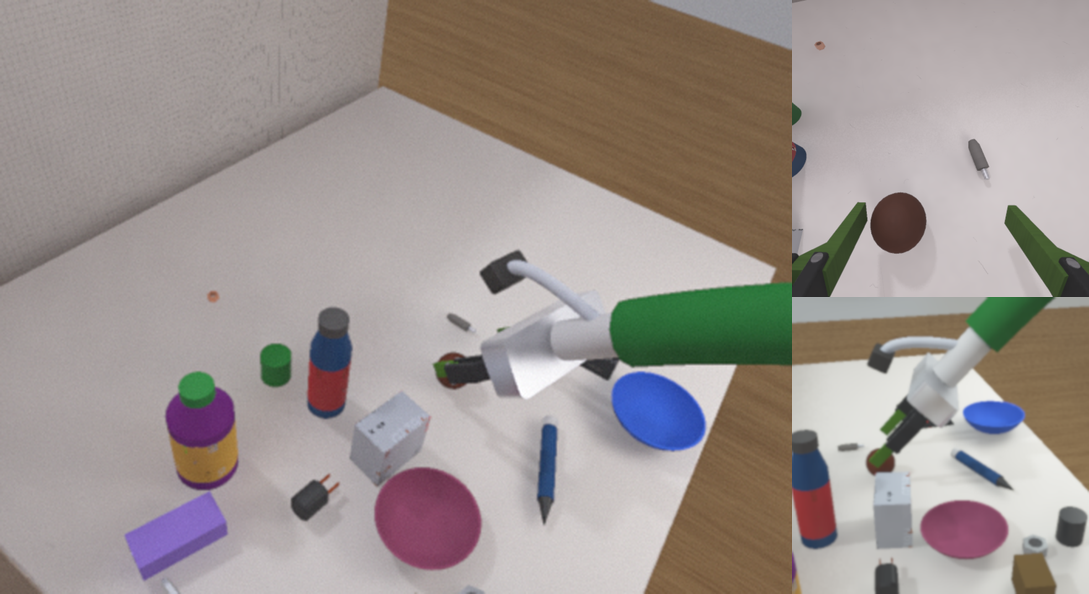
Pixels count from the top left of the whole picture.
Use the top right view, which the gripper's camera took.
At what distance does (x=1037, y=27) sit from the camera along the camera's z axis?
10.58 inches

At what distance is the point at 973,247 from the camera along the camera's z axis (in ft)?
0.436

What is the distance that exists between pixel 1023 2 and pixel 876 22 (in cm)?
27.2

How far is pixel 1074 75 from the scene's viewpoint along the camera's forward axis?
0.223m

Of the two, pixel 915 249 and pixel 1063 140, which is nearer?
pixel 915 249

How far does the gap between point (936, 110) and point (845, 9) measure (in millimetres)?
318

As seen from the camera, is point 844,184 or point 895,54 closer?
point 844,184

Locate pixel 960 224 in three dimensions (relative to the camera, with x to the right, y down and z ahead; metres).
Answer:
(0.016, 0.067, 0.140)

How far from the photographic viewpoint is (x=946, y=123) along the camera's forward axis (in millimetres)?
185

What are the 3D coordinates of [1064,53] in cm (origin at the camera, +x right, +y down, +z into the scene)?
(17.2, -13.4, 24.2)

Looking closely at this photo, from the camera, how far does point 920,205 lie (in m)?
0.118

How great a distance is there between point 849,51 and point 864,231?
0.269 m

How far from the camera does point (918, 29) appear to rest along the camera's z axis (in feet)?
0.873

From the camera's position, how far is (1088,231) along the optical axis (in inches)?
5.67

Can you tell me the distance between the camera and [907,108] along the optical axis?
192mm

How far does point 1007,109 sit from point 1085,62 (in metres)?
0.139

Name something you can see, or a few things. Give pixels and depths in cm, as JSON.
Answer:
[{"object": "ball", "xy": [897, 223], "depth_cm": 9.9}, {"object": "plug", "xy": [979, 158], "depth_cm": 15.5}, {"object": "nut", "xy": [819, 45], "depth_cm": 23.4}]
